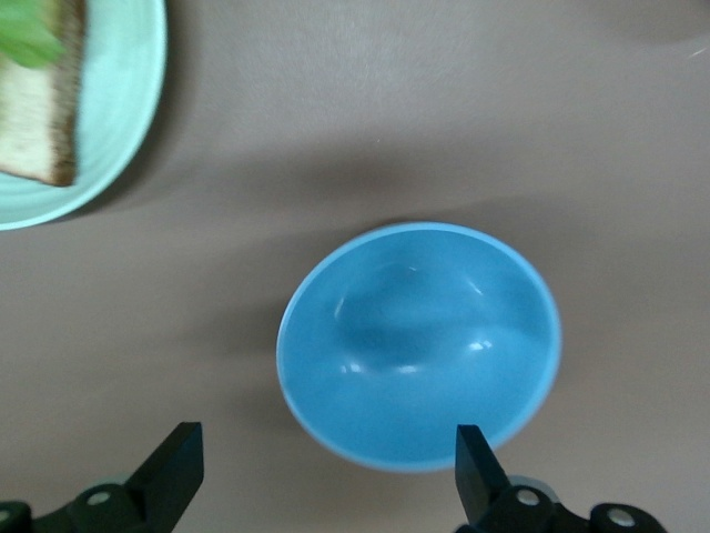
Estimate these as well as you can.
My fingers need to get to the green plate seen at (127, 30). Left or right, up or down, forward or back, by how much each? No need to be exact. Don't use digits.
left: ten centimetres, up: seventeen centimetres and forward: five centimetres
How far should the hand move laterally to line up with the blue bowl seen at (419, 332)? No need to be exact. Don't use digits.
right: five centimetres
how far do I still have to push forward to be even with the blue bowl
No need to be exact. Don't use digits.
eight centimetres
